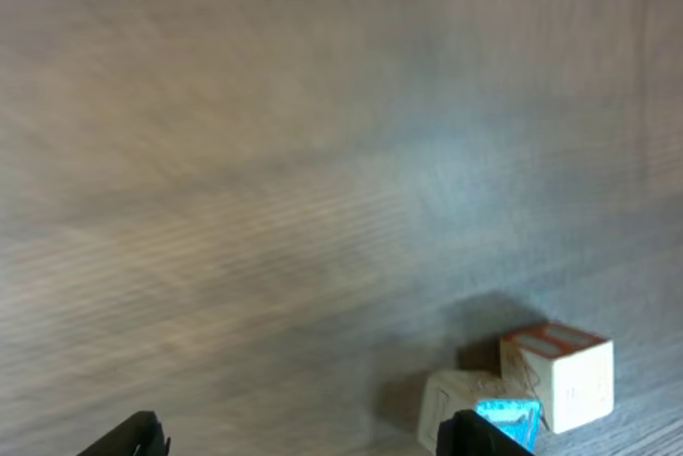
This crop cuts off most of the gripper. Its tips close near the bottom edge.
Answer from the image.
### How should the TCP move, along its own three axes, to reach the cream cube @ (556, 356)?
91 millimeters right, 36 millimeters down, 74 millimeters forward.

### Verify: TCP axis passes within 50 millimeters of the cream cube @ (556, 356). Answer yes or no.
No.

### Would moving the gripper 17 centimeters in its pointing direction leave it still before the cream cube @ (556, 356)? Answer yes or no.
No.

